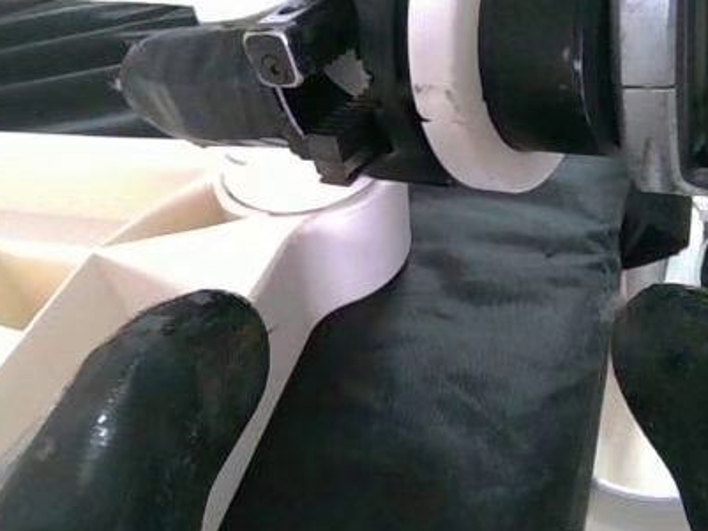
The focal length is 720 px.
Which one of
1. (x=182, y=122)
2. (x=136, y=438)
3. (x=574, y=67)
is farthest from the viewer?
(x=182, y=122)

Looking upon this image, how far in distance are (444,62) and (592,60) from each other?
0.02m

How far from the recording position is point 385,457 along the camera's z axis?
180mm

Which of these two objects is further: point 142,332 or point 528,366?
point 528,366

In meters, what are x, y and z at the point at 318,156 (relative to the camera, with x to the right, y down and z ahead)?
(-0.007, -0.021, 0.135)

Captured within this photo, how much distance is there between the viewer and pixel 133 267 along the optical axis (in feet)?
0.66

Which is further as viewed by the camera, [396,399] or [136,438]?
[396,399]

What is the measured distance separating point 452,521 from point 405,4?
0.12m

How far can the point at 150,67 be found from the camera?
160mm

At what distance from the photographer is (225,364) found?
0.09 metres

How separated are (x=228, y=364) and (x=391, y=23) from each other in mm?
64

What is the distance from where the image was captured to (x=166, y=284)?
20.2 centimetres

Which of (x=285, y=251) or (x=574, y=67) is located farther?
(x=285, y=251)

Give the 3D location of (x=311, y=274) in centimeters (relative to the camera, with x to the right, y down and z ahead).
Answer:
(-1.3, 0.3, 20.9)

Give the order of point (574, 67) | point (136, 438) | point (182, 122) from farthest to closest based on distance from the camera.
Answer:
1. point (182, 122)
2. point (574, 67)
3. point (136, 438)

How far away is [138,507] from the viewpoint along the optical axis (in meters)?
0.06

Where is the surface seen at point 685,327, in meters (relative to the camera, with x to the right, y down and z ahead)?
(0.039, 0.007, 0.080)

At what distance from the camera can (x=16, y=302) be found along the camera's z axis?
8.28 inches

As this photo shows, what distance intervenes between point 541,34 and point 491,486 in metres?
0.11

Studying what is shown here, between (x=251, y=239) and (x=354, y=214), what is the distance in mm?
30

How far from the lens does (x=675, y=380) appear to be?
8.1 centimetres

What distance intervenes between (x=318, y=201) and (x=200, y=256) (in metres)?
0.04

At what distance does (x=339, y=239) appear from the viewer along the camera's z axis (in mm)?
205
